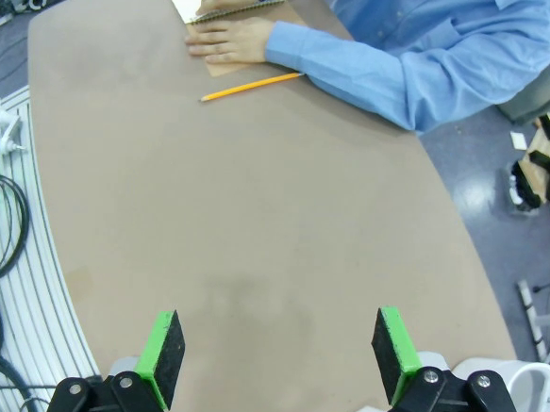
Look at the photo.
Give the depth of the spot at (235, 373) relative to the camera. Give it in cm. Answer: 40.5 cm.
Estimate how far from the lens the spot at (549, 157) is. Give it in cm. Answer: 167.1 cm.
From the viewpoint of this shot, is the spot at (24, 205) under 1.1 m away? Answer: Yes.
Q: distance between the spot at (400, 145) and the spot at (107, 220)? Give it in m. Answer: 0.466 m.
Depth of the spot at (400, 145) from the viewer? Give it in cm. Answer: 53.5 cm.
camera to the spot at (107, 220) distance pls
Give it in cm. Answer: 44.1 cm.
